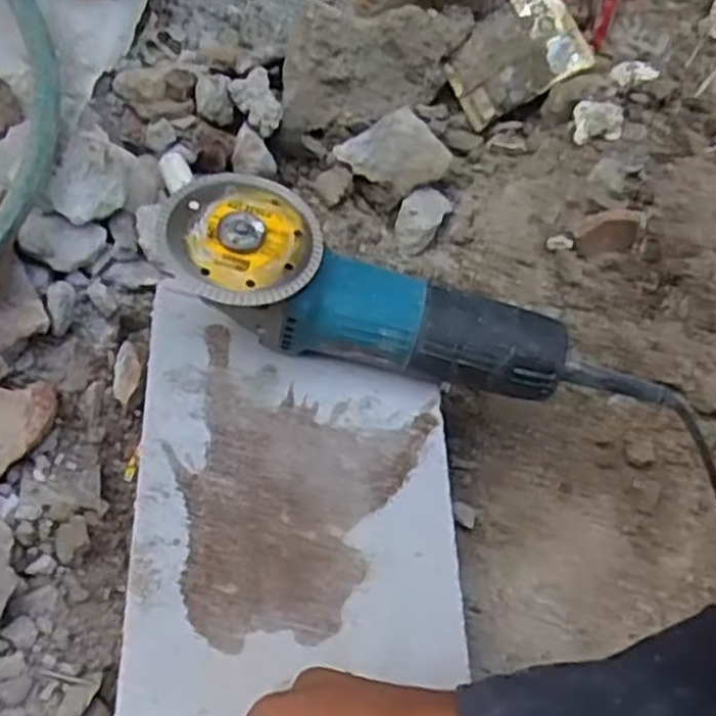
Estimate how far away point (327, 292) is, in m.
0.51
